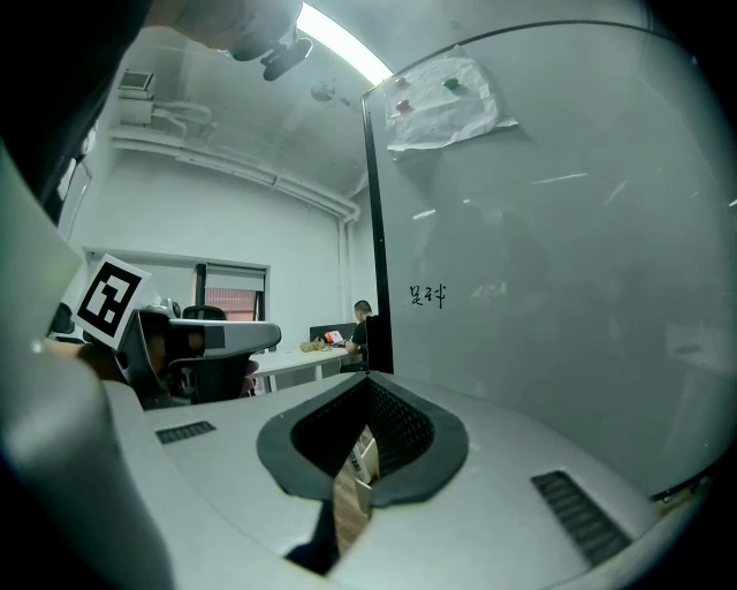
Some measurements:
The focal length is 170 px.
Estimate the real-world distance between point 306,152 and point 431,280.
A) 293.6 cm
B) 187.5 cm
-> A
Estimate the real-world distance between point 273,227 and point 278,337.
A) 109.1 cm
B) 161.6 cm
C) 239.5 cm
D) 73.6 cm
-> C
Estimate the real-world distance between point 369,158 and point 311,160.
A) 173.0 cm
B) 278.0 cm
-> B
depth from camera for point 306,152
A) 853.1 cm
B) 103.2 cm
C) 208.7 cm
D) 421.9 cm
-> C
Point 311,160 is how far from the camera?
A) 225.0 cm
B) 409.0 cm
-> A
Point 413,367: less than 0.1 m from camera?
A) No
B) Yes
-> A
